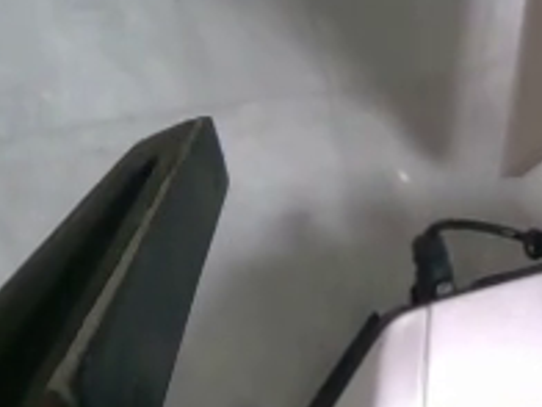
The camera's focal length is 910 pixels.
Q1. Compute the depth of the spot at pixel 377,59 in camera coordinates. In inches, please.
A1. 34.1 inches

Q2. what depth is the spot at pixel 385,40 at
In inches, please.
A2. 34.3 inches

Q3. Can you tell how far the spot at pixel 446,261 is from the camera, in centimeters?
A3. 61.3 centimeters

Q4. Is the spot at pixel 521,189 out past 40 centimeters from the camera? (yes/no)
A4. yes

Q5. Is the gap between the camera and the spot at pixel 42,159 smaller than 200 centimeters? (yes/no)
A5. yes

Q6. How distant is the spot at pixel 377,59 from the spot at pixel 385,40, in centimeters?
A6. 2.2 centimeters

